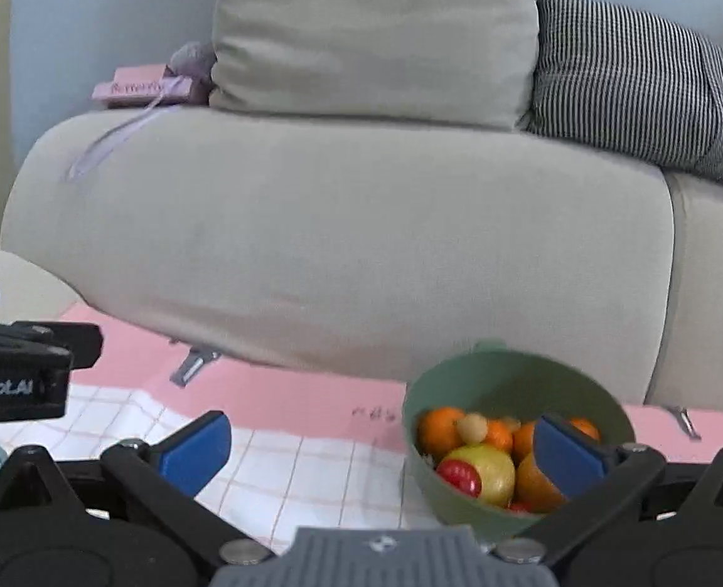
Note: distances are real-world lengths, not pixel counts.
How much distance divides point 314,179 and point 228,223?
0.108 metres

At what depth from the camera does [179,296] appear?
52.0 centimetres

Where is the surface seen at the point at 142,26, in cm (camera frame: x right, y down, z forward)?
(-35.8, -42.9, 61.0)

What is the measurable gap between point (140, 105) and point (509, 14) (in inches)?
20.52

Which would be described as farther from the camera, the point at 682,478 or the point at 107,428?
the point at 107,428

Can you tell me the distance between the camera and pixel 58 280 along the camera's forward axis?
55.9 cm

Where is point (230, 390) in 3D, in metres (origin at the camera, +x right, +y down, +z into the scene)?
(-0.130, 0.094, 0.446)

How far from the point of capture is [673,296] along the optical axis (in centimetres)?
43.1

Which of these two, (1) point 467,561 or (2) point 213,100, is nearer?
(1) point 467,561

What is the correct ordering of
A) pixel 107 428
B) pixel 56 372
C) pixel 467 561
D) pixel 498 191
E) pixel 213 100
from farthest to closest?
pixel 213 100, pixel 498 191, pixel 107 428, pixel 56 372, pixel 467 561

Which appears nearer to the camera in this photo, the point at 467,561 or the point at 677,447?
the point at 467,561

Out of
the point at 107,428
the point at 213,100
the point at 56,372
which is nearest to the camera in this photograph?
the point at 56,372

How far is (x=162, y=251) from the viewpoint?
52.2cm

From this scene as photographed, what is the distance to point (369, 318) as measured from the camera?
0.483 meters

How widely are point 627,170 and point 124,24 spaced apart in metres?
0.776

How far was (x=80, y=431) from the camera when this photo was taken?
1.095 feet

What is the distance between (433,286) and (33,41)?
0.904 metres

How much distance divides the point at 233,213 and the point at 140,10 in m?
0.441

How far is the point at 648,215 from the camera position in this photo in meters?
0.443

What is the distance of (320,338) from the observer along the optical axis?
49.3 cm

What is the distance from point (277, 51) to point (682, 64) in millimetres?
499

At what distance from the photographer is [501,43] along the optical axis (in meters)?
0.485

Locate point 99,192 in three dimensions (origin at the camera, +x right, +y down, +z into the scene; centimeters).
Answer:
(-34.7, -13.5, 54.4)
